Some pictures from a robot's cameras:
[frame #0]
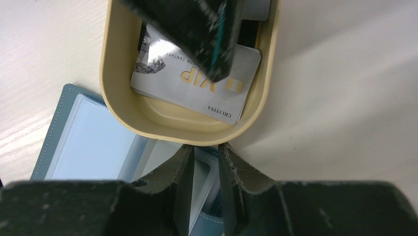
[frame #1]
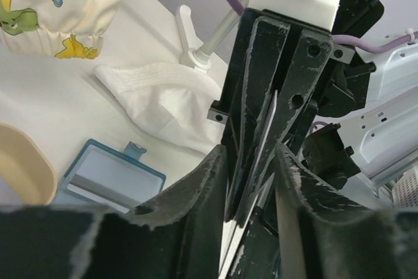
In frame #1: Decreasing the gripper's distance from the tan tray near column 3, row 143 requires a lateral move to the left.
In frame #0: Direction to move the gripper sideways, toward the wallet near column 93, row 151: left.
